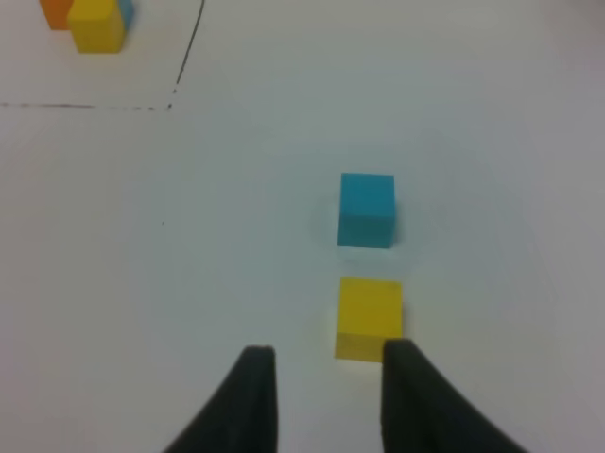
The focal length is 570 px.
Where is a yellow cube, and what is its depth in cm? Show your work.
Pixel: (370, 316)
Endpoints: (367, 360), (372, 279)
Apparent span = √((372 - 367)² + (360 - 279)²) = 81 px
Physical span ≈ 5.1 cm
Distance from the camera = focal length × physical span / apparent span = 570 × 5.1 / 81 = 35.9 cm
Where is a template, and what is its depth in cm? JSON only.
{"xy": [89, 21], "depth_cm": 53.6}
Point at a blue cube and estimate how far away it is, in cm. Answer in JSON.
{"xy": [368, 209], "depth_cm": 40.3}
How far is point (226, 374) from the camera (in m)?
0.360
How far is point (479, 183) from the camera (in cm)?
46.3
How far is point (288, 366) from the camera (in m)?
0.364
